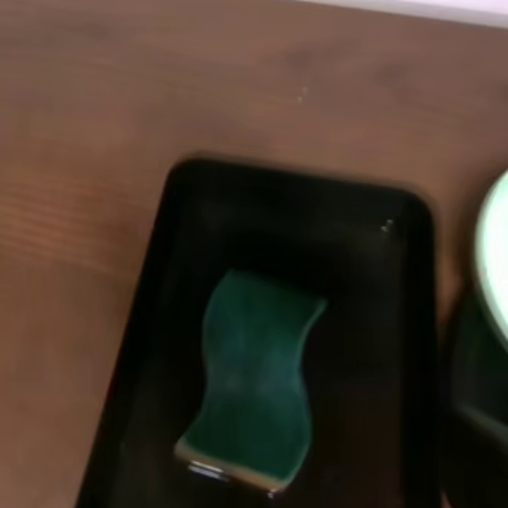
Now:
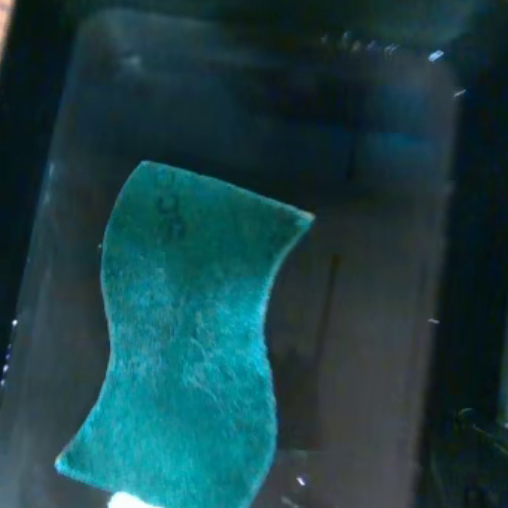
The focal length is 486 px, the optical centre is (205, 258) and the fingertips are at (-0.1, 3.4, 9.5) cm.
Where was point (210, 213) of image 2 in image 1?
[268, 299]
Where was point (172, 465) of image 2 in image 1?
[250, 441]
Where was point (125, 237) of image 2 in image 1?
[220, 314]
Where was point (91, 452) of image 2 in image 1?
[200, 435]
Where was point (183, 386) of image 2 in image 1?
[255, 396]
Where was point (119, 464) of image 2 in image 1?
[217, 441]
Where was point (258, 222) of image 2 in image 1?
[295, 304]
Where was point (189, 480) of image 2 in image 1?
[261, 450]
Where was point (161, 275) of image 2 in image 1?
[242, 334]
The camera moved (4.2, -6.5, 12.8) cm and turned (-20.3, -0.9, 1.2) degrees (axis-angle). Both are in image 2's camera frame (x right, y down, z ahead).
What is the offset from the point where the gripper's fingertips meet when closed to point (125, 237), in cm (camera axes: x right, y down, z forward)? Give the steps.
Same point in image 1: (220, 314)
Lens distortion: small
Without the rotation = (220, 314) rotated by (20.3, 0.9, -1.2) degrees = (228, 139)
Shift in x = 228 - 125 = 103 px
Pixels from centre = 228 - 205 = 23 px
Depth = (focal length · move right - pixels from centre · move ahead) / shift = (486 · 4.2 - 23 · 12.8) / 103 = (2041.2 - 294.4) / 103 = 1746.8 / 103 = 17.0 cm
Right of the camera = (x - centre x) · depth / focal length = (125 - 205) · 17.0 / 486 = -2.8 cm
Down from the camera = (y - centre y) · depth / focal length = (237 - 258) · 17.0 / 486 = -0.7 cm
Offset = (right, down, depth) - fingertips = (-2.8, -0.7, 17.0) - (-0.1, 3.4, 9.5) = (-2.7, -4.1, 7.5) cm
Between the fingers? no
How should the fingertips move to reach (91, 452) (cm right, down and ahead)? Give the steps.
Same point in image 1: (200, 435)
Lens distortion: small
Without the rotation = (200, 435) rotated by (20.3, 0.9, -1.2) degrees = (210, 256)
Shift in y = 256 - 452 = -196 px
Pixels from centre = 256 - 258 = -2 px
Depth = (focal length · move down - pixels from centre · move ahead) / shift = (486 · (-6.5) - (-2) · 12.8) / (-196) = (-3159 - (-25.6)) / (-196) = -3133.4 / (-196) = 16.0 cm
Right of the camera = (x - centre x) · depth / focal length = (91 - 205) · 16.0 / 486 = -3.8 cm
Down from the camera = (y - centre y) · depth / focal length = (452 - 258) · 16.0 / 486 = 6.4 cm
Offset = (right, down, depth) - fingertips = (-3.8, 6.4, 16.0) - (-0.1, 3.4, 9.5) = (-3.7, 3.0, 6.5) cm
Between the fingers? no
